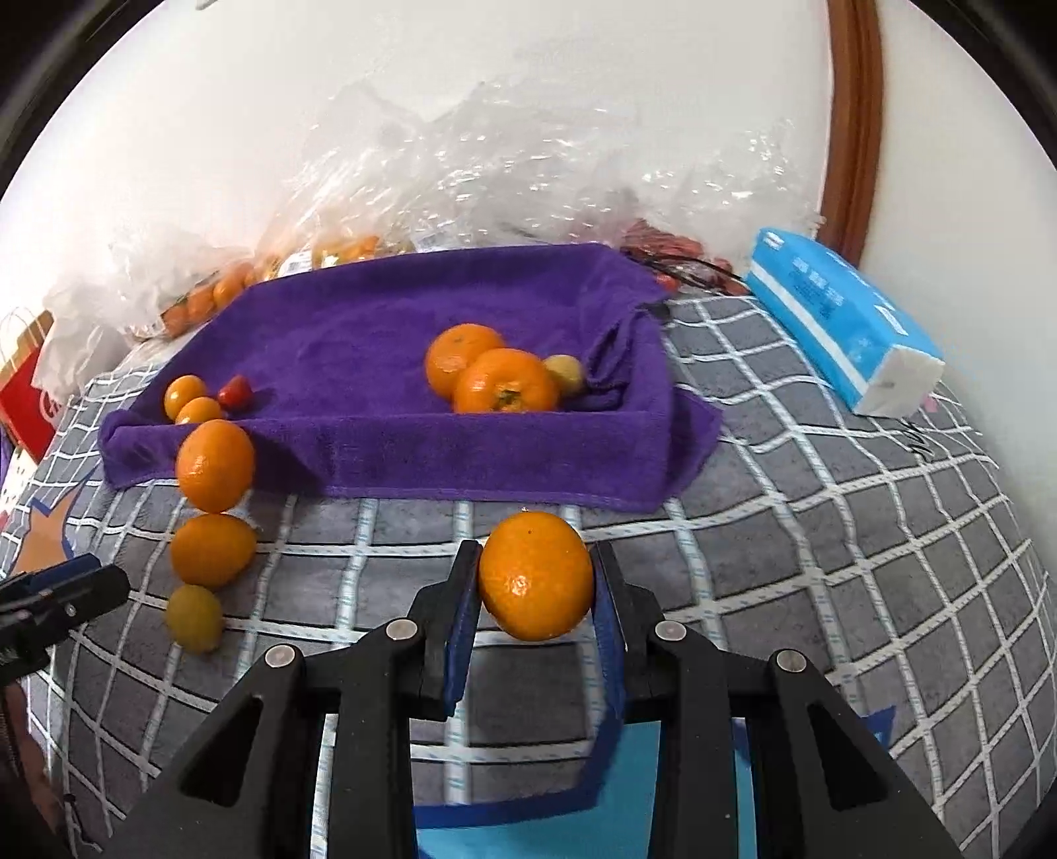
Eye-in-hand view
Q: Suppose the blue tissue pack was accidentally set down in the red tomato at (x=235, y=392)'s spot. To return it, should it go right or left in this view?
A: right
Q: A time-of-flight sensor at the camera times light round trips. Which gives the longer round trip: the orange at (x=536, y=575) or the blue tissue pack?
A: the blue tissue pack
Q: To bring the orange at (x=536, y=575) toward the blue tissue pack, should the gripper drag it rightward in the image?
A: yes
Q: If the red tomato at (x=235, y=392) were put where the orange at (x=536, y=575) is and the orange at (x=536, y=575) where the red tomato at (x=235, y=392) is, would the orange at (x=536, y=575) be moving toward the camera?
A: no
Q: If the red tomato at (x=235, y=392) drifted to the left in the image, would it gain clearance from the orange at (x=536, y=575)?
A: yes
